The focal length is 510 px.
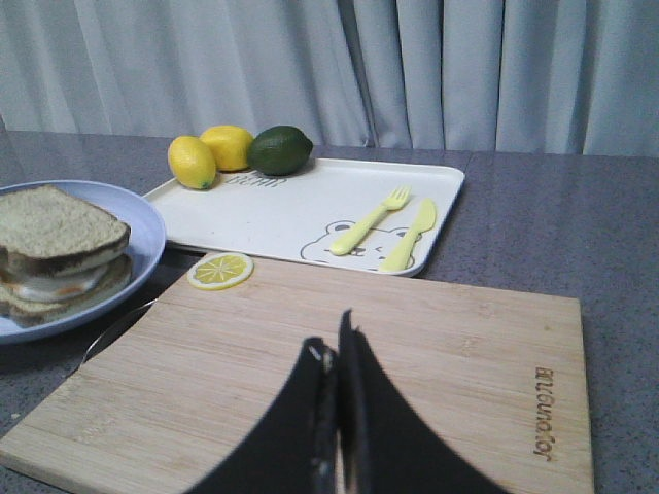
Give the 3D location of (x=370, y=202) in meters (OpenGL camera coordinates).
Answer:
(0.052, 0.039, -0.599)

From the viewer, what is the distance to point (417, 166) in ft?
2.159

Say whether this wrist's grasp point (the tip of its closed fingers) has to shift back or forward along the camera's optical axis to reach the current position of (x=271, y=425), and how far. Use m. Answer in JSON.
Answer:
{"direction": "back", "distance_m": 0.039}

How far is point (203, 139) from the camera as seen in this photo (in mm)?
705

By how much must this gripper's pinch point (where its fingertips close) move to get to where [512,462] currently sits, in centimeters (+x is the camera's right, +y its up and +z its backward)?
(9.4, -8.6, -14.9)

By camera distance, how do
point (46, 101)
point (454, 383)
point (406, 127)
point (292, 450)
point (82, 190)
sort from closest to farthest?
point (292, 450) < point (454, 383) < point (82, 190) < point (406, 127) < point (46, 101)

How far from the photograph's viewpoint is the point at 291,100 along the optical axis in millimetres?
792

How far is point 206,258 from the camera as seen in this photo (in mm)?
474

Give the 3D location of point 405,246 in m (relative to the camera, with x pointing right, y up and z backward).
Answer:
(0.077, -0.011, -0.492)

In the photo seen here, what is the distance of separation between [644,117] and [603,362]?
0.431 m

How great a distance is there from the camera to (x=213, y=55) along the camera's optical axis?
0.819 meters

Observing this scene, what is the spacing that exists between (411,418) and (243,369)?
281mm

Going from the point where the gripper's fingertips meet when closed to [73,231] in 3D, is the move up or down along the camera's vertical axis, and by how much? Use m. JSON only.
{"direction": "up", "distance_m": 0.036}

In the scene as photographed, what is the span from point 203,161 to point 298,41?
0.236 metres

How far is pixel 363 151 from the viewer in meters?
0.766

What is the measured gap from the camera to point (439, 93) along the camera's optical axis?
2.349 feet

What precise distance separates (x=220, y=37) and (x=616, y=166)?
0.593m

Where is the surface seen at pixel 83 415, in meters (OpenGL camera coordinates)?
(-0.152, -0.113, -0.321)

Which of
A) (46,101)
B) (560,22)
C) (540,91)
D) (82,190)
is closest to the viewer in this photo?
(82,190)

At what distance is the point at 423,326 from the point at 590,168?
406 mm

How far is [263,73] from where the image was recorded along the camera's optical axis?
31.07 inches

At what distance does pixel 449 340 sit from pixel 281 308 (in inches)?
5.17

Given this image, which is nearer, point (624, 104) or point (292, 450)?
point (292, 450)

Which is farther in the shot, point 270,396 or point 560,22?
point 560,22

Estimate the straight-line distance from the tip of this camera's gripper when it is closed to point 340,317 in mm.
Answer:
271

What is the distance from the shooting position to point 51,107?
39.34 inches

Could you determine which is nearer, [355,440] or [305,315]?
[355,440]
